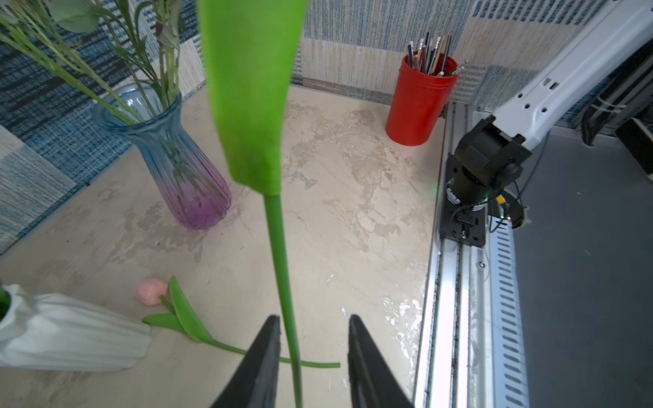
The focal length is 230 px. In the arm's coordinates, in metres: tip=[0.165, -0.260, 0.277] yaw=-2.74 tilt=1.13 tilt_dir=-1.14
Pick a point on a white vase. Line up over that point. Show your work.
White vase: at (57, 332)
Where the gripper would land: (328, 369)
Error right in the image ≈ -0.246 m
Error up in the image ≈ 0.019 m
Image right, in the arm's axes = (cos(yaw), sin(yaw)) = (cos(-2.74), sin(-2.74)) = (-0.920, -0.391)
Image up, in the arm's axes = (-sin(yaw), cos(yaw)) = (0.391, -0.920)
Move = error right × image right + error up × image up = -0.246 × (-0.920, -0.391) + 0.019 × (0.391, -0.920) = (0.234, 0.079) m
Target = tip + move = (0.165, -0.260) + (0.234, 0.079) = (0.399, -0.181) m
Distance to move = √(0.234² + 0.079²) = 0.247 m
Lined up already (within 0.02 m)? 0.247 ≥ 0.02, so no
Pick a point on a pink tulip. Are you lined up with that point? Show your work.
Pink tulip: at (153, 286)
Where the gripper would land: (328, 369)
Error right in the image ≈ -0.258 m
Error up in the image ≈ 0.094 m
Image right, in the arm's axes = (cos(yaw), sin(yaw)) = (cos(-2.74), sin(-2.74)) = (-0.920, -0.391)
Image up, in the arm's axes = (-sin(yaw), cos(yaw)) = (0.391, -0.920)
Move = error right × image right + error up × image up = -0.258 × (-0.920, -0.391) + 0.094 × (0.391, -0.920) = (0.274, 0.014) m
Target = tip + move = (0.165, -0.260) + (0.274, 0.014) = (0.439, -0.246) m
Distance to move = √(0.274² + 0.014²) = 0.274 m
Lined up (within 0.02 m)? 0.274 ≥ 0.02, so no
